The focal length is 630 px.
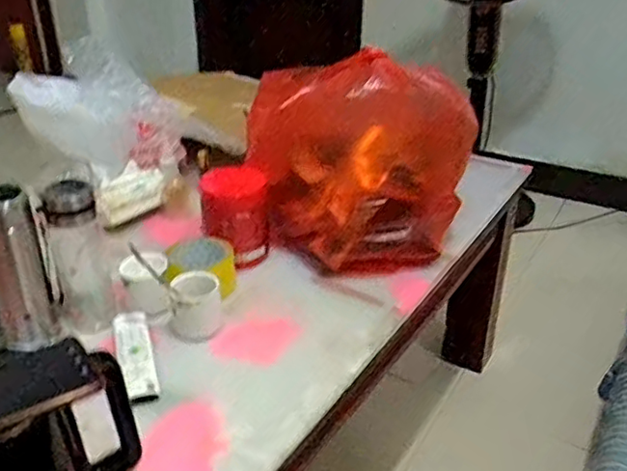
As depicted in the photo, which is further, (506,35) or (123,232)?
(506,35)

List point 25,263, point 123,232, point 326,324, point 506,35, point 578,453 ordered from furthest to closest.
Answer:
1. point 506,35
2. point 578,453
3. point 123,232
4. point 326,324
5. point 25,263

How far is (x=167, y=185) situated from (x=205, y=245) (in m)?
0.250

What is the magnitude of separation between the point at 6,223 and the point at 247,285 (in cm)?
34.0

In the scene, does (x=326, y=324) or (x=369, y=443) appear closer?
(x=326, y=324)

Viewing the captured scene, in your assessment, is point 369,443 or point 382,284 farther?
point 369,443

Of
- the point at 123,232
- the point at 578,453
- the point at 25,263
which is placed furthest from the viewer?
the point at 578,453

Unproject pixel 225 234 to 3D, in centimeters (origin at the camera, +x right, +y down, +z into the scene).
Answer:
(-13.6, -0.2, 96.9)

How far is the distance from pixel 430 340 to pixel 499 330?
19.7 centimetres

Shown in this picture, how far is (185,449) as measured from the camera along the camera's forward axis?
677 millimetres

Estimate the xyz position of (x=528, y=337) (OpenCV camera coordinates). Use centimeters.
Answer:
(53.0, 25.1, 155.2)

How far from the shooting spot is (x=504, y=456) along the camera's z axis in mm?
1463

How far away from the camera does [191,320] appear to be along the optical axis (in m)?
0.838

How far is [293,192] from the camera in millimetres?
965

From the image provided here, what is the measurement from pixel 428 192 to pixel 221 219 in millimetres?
321

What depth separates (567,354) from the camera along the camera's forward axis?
1.552m

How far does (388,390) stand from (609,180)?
1.207m

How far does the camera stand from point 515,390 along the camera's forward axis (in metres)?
1.454

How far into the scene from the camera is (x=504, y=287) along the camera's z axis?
1518 millimetres

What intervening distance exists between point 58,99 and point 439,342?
0.990 m

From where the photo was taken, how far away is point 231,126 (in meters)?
1.463

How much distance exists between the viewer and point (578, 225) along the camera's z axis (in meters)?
2.142

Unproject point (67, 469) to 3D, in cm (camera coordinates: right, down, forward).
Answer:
(-21.3, 20.2, 54.3)
